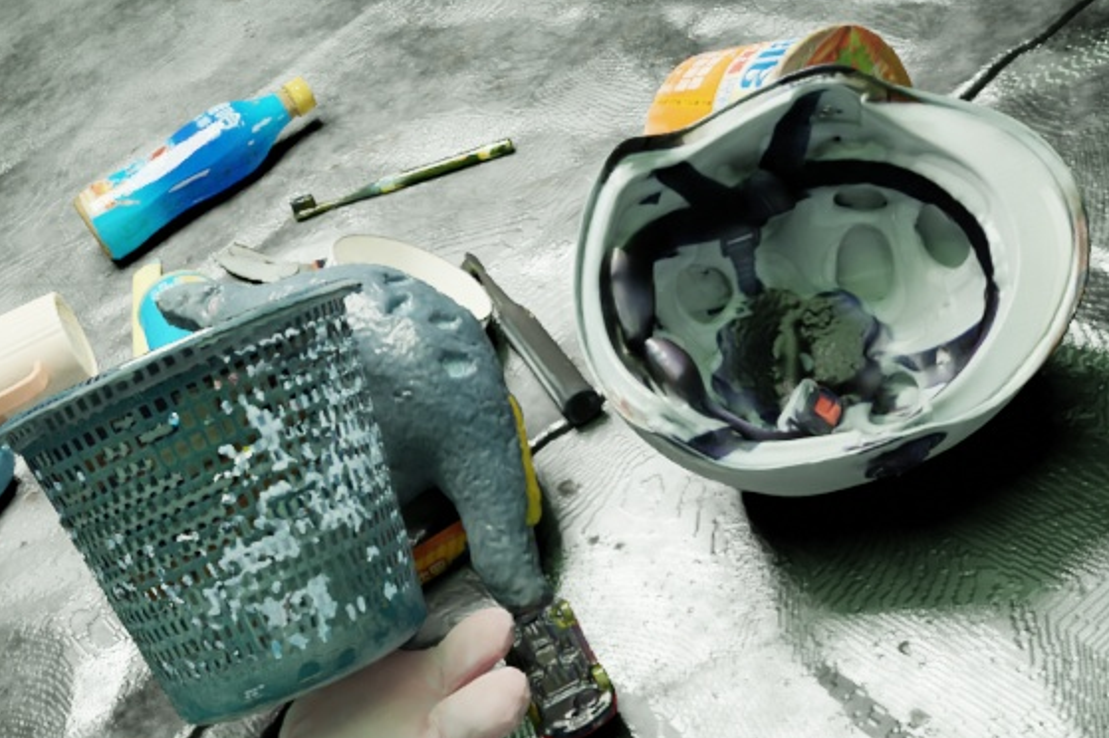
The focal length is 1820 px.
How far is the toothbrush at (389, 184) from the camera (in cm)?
141.9
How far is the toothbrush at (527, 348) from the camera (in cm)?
121.4
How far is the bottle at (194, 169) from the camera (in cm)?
152.8
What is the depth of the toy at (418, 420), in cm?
111.7
